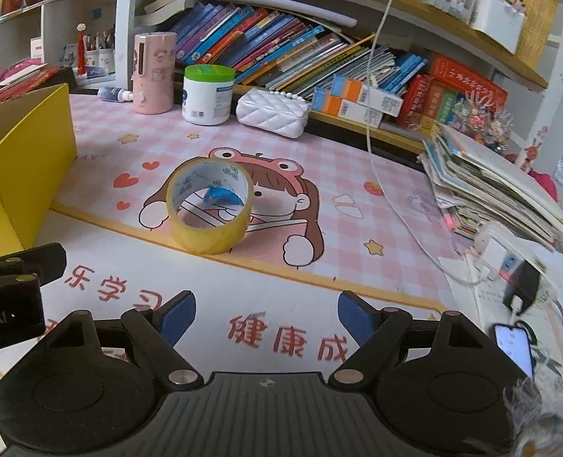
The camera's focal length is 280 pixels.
Need the camera-distance difference: point (374, 184) minus point (65, 194). Use millimetres.
Just about 162 mm.

Give the range difference of point (285, 57) relative to point (342, 444). Use millimetres.
Around 482 mm, I think.

Tell me how far into the scene point (202, 446) sits, measured from the camera. Use millimetres.
Depth: 35 mm.

How much distance separates the camera from point (289, 192), in millimetres?
The depth is 366 mm.

From where this photo was taken, how far away is point (249, 49), in millimetres?
Point (249, 49) sits about 516 mm away.

